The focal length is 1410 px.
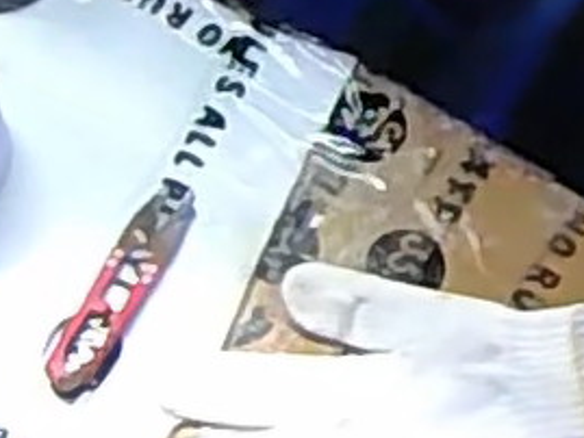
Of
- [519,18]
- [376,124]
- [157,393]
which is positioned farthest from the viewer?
[519,18]

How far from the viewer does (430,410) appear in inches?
22.26

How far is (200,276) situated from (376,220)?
81 millimetres

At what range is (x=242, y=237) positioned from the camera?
604 mm

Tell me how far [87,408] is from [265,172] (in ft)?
0.428

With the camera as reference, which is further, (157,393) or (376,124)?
(376,124)

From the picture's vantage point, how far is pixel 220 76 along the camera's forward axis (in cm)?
63.6

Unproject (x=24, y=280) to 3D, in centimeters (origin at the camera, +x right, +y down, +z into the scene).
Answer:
(-11.3, 2.6, 59.5)

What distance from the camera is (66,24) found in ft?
2.130

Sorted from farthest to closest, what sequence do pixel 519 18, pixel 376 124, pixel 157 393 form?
pixel 519 18, pixel 376 124, pixel 157 393

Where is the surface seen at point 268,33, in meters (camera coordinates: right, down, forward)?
(-0.011, -0.084, 0.642)

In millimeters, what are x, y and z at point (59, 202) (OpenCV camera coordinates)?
(-101, -7, 611)

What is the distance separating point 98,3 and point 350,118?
0.129m

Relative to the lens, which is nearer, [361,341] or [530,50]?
[361,341]

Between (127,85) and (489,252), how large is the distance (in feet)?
0.582

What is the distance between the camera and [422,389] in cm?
57.0

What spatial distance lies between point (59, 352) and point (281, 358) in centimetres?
9.2

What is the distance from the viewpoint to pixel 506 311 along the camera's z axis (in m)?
0.589

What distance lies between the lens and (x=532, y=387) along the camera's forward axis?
572 mm

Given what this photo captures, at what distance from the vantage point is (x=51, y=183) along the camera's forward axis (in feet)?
2.016

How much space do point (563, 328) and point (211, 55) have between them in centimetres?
19.8

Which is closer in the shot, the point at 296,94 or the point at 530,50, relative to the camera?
the point at 296,94

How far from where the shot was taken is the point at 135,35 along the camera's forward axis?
0.646 m
